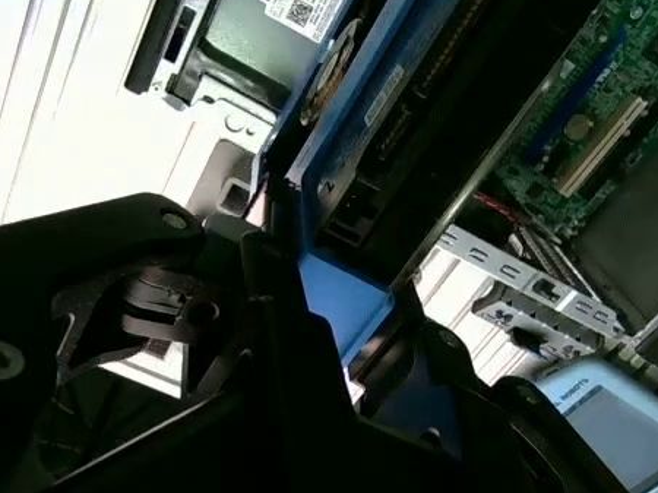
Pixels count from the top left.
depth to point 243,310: 99 mm
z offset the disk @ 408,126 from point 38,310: 50 mm
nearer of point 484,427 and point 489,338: point 484,427
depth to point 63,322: 86 mm
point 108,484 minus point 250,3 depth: -219 mm
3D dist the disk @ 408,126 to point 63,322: 78 mm
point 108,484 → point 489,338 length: 547 mm
